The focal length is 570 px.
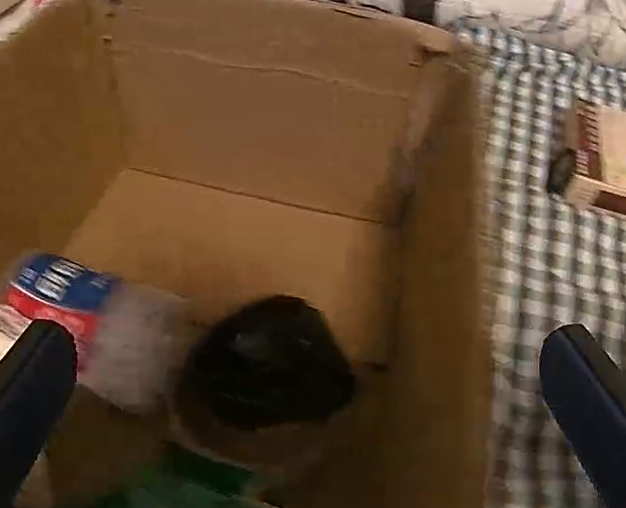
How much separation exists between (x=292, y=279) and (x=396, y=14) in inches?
12.31

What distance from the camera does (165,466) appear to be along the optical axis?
0.229 m

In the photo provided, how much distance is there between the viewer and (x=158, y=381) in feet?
0.803

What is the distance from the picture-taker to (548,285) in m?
0.337

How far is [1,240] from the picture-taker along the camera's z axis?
255 mm

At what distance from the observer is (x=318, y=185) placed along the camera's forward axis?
0.348m

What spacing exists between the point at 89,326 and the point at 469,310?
0.159m

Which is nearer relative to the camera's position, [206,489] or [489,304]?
[489,304]

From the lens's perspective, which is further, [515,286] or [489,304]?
[515,286]

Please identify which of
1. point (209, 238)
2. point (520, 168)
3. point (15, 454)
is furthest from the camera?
point (520, 168)

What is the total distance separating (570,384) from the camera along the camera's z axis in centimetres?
9.6

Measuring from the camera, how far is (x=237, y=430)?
0.247 meters

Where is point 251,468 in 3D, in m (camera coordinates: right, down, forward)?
(-0.026, 0.093, 0.232)

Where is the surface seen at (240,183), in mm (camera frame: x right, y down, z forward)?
(-46, -45, 361)

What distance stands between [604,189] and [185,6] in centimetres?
30.8

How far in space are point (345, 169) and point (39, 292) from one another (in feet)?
0.614

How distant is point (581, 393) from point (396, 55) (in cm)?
21.8

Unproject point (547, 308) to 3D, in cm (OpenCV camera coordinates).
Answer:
(14.2, 3.7, 32.5)

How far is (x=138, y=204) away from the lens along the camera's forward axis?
1.166 feet

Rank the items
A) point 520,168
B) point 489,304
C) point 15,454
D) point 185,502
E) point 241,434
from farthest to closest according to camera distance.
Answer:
point 520,168
point 241,434
point 185,502
point 489,304
point 15,454

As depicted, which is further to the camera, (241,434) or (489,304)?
(241,434)

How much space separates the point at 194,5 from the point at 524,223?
25.7 centimetres

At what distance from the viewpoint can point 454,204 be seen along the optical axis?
220mm
